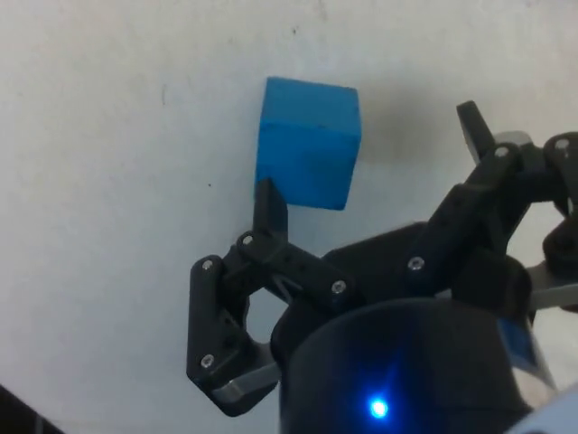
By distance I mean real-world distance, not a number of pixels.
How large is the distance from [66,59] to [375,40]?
0.164m

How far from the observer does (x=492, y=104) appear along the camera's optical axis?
0.989ft

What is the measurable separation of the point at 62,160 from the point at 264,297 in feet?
0.550

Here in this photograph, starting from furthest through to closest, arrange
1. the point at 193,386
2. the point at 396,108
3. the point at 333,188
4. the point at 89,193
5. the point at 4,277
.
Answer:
the point at 193,386 > the point at 4,277 > the point at 89,193 > the point at 396,108 > the point at 333,188

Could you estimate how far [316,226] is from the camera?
36.4 cm

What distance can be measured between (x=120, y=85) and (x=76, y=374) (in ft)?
0.961

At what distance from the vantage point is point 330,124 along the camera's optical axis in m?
0.264

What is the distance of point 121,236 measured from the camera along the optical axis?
1.240 feet

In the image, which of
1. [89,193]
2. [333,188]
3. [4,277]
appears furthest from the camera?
[4,277]

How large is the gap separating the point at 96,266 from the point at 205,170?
123mm

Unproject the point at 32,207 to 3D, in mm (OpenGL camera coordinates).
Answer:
(-171, 13, -365)

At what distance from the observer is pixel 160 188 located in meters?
0.349

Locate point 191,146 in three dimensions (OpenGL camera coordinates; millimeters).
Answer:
(-59, 48, -328)

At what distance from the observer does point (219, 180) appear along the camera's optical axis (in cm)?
34.3

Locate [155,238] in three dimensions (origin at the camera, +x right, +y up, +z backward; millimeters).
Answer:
(-93, -8, -378)

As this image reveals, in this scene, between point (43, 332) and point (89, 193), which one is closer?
point (89, 193)

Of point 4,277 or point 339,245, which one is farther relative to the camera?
point 4,277

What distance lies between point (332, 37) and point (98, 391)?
1.266 ft

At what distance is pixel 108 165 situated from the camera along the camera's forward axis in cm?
34.0

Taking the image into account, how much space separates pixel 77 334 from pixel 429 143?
1.039ft

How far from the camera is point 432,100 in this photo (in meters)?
0.301

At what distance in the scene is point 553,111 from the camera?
303mm

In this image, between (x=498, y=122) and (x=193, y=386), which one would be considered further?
(x=193, y=386)
